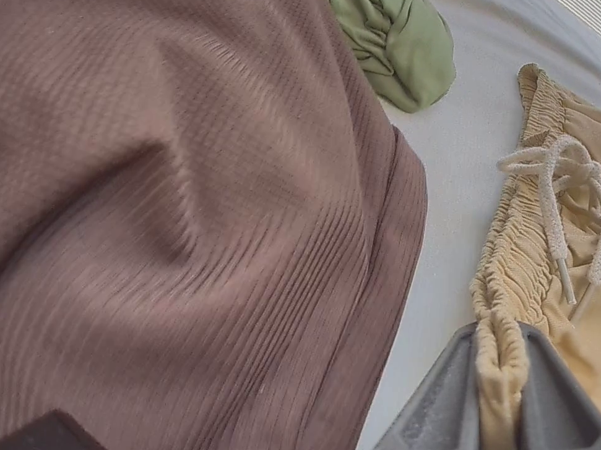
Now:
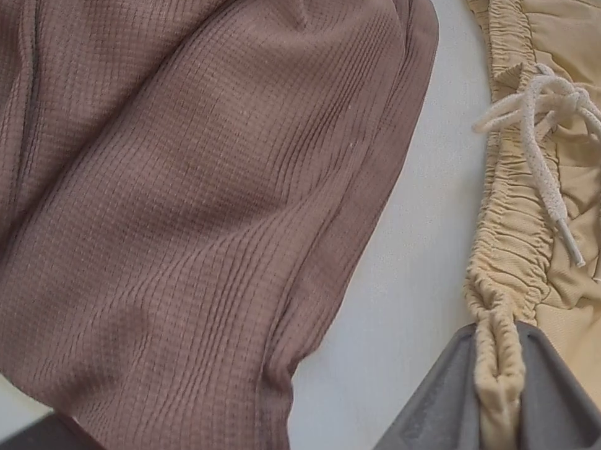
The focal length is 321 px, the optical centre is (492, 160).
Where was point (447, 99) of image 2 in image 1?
[421, 347]
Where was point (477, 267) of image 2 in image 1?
moved
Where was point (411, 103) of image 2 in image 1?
[363, 369]
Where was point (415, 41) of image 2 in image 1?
[385, 248]
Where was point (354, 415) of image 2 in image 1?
out of view
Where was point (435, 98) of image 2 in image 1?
[404, 347]
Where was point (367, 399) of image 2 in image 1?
out of view
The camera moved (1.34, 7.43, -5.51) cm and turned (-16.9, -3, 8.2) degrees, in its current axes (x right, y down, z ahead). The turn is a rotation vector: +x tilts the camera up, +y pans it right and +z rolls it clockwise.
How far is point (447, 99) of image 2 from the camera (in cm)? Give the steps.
Match in image 1: (421, 347)
Lens distortion: too large to triangulate
Depth by eye: about 18.3 cm
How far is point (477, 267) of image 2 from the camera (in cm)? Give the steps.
Match in image 1: it moved, so can't triangulate
Depth by eye: about 10.8 cm
